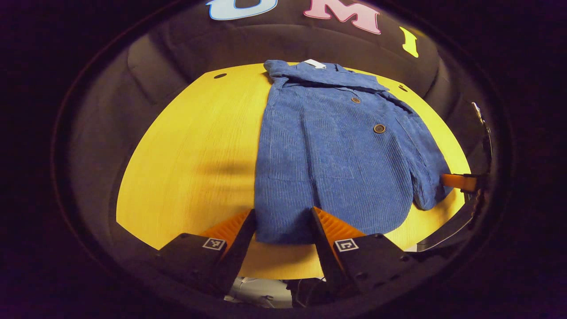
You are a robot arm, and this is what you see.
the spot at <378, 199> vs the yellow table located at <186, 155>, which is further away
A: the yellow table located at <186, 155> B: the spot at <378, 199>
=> A
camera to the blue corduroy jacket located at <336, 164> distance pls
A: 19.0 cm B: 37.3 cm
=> A
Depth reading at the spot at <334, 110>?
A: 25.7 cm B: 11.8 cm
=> A
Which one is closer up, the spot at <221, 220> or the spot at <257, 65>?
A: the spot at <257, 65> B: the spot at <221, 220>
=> B
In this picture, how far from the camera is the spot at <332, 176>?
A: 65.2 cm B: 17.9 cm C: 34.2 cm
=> B
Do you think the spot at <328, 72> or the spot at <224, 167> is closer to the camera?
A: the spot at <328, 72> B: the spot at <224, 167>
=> B
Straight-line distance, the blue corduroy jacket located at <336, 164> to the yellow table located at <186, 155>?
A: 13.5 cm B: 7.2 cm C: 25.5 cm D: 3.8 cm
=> C
